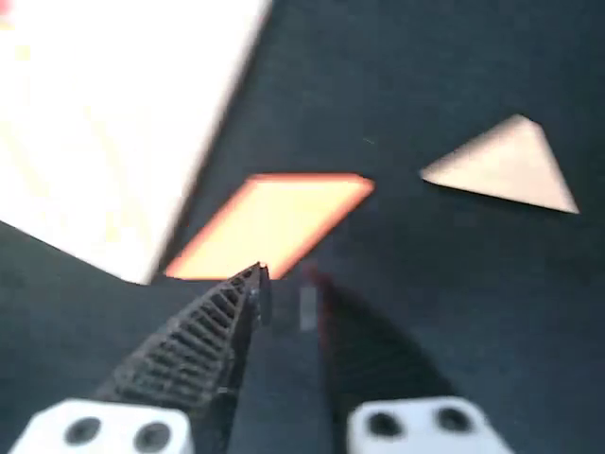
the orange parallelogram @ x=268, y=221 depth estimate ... 0.152m.
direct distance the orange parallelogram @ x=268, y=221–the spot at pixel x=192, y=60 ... 0.058m.
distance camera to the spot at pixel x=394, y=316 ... 0.168m.
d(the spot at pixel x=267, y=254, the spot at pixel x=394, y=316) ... 0.056m.
